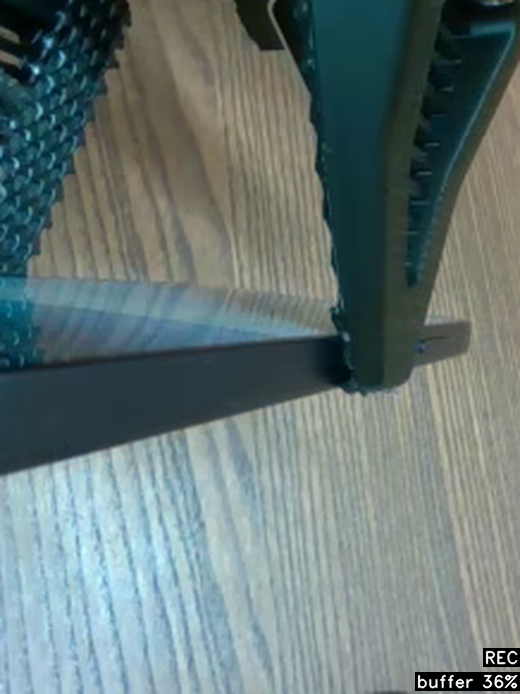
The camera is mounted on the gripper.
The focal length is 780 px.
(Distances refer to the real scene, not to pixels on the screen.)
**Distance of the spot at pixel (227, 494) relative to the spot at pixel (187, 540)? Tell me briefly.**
1.0 inches

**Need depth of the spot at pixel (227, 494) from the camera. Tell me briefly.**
That's 12.8 inches.

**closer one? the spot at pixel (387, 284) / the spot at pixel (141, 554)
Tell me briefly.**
That's the spot at pixel (387, 284).

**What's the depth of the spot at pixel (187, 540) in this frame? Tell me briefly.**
Approximately 12.4 inches.

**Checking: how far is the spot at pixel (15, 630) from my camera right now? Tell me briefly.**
Somewhere near 11.2 inches.

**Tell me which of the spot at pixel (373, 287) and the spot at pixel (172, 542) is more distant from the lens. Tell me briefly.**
My answer is the spot at pixel (172, 542).

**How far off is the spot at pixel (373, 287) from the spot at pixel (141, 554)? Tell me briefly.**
That's roughly 9.1 inches.

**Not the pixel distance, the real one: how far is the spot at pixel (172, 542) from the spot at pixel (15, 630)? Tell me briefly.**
I get 2.6 inches.

